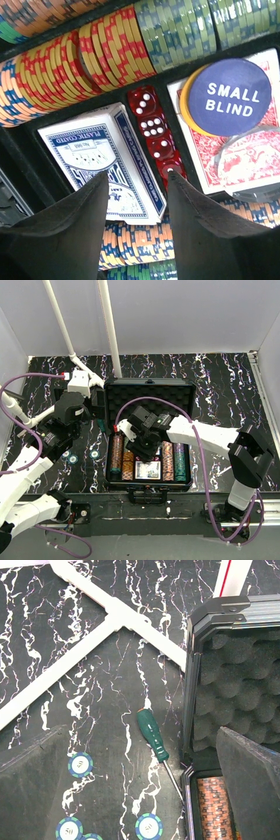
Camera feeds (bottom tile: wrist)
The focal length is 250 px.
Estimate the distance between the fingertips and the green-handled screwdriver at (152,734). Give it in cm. Something like 24.7 centimeters.
